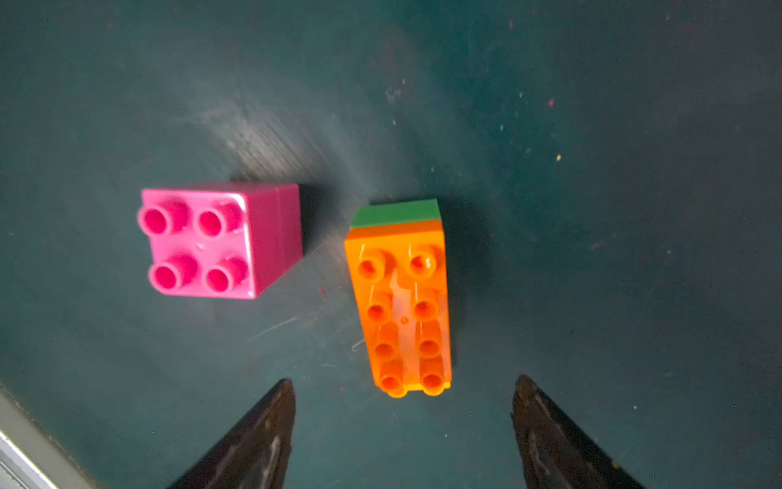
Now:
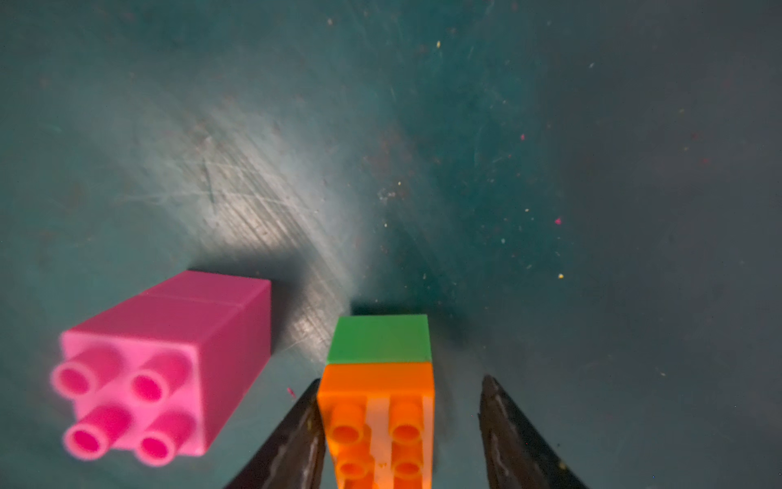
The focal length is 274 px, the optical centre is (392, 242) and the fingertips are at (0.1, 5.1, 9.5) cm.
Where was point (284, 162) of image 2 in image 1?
[303, 73]
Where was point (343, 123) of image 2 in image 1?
[351, 31]
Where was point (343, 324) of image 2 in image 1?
[363, 209]
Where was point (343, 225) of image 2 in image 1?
[357, 126]
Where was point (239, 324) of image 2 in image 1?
[276, 206]
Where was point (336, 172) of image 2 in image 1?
[347, 76]
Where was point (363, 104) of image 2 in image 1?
[367, 11]
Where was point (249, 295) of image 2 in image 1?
[283, 186]
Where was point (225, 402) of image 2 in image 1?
[268, 267]
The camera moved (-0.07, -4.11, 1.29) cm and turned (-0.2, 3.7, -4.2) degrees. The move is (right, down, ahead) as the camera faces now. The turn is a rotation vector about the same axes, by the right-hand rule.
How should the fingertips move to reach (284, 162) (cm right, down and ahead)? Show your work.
Same point in image 1: (303, 73)
Lens distortion: small
With the camera's turn undone = (303, 73) rotated by (0.2, -3.7, 4.2) degrees = (296, 61)
Disparity in y = 61 - 162 = -101 px
Pixels from centre = 61 - 242 = -181 px
Depth = (focal length * move down - pixels from centre * move ahead) / disparity = (274 * (-4.11) - (-181) * 1.29) / (-101) = (-1126.14 - (-233.49)) / (-101) = -892.65 / (-101) = 8.8 cm
Right of the camera ≈ -3.5 cm
Down from the camera ≈ -2.4 cm
From the fingertips = (right, down, depth) - fingertips = (-3.5, -2.4, 8.8) - (0.1, 5.1, 9.5) = (-3.6, -7.5, -0.7) cm
Is that point where the fingertips would close? no
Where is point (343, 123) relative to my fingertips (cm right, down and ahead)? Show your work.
Same point in image 1: (351, 31)
Lens distortion: small, but non-square pixels can throw off triangulation
Depth by eye ≈ 9.3 cm
Right of the camera ≈ -1.7 cm
Down from the camera ≈ -3.8 cm
From the fingertips = (right, down, depth) - fingertips = (-1.7, -3.8, 9.3) - (0.1, 5.1, 9.5) = (-1.8, -8.9, -0.2) cm
Is that point where the fingertips would close? no
